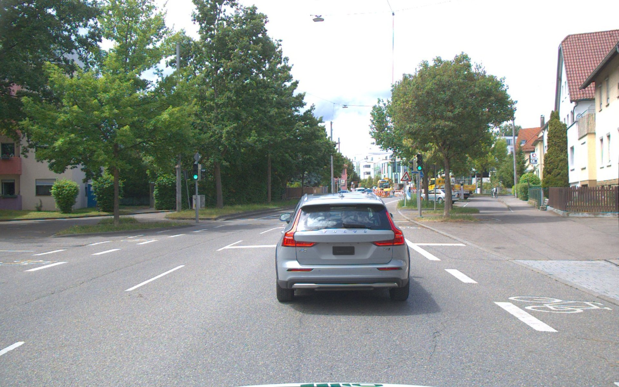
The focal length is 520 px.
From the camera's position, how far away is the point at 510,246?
45.7 feet

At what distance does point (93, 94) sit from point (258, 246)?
12341 mm

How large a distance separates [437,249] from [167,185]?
109 ft

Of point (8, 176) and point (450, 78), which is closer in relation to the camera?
point (450, 78)

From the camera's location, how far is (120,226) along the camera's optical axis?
79.6 ft

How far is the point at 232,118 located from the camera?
1482 inches

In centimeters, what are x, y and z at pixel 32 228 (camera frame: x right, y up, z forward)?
(-1487, -191, 2747)

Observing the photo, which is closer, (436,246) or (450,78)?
(436,246)

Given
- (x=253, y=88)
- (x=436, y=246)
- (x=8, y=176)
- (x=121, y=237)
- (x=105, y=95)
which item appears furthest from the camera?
(x=8, y=176)

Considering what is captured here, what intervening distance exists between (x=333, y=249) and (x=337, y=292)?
30.3 inches

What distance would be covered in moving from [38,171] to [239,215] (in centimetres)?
1651

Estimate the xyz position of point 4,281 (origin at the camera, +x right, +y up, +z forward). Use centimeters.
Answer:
(-614, -172, 1030)

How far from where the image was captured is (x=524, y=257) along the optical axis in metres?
11.9

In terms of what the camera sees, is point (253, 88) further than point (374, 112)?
No

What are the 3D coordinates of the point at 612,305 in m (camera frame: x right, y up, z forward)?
(4.21, -1.55, 7.35)

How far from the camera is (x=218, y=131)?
33999 millimetres

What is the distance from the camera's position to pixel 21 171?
38860mm

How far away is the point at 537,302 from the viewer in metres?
7.42

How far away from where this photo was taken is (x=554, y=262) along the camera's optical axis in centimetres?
1116

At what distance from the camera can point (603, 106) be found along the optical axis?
1190 inches

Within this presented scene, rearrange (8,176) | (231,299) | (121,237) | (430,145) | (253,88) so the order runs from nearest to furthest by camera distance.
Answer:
(231,299) < (121,237) < (430,145) < (253,88) < (8,176)

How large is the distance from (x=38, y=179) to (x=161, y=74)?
67.1 feet

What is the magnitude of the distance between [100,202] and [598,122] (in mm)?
34361
